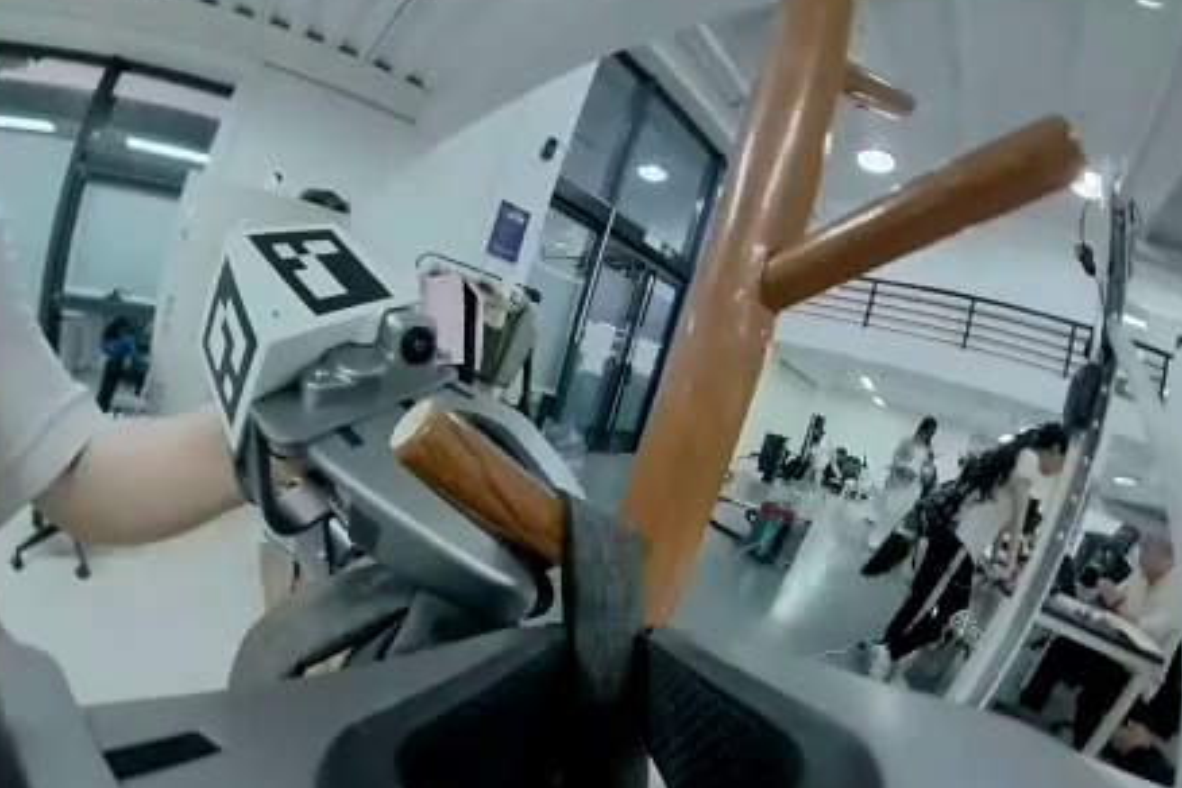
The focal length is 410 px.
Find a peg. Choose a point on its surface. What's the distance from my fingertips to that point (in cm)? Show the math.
Where the fingertips would meet: pixel (583, 614), depth ≈ 10.7 cm
Peg: pixel (473, 479), depth ≈ 9.4 cm
Forward = object depth − fingertip depth = 9.4 − 10.7 = -1.3 cm
Right of the fingertips ≈ -2.5 cm
Down from the fingertips ≈ -4.0 cm
Distance = √(forward² + right² + down²) = √((-1.3)² + (-2.5)² + (-4.0)²) = 4.9 cm
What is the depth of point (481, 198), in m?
2.776
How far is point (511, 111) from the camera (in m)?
2.662
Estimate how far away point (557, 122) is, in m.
2.943
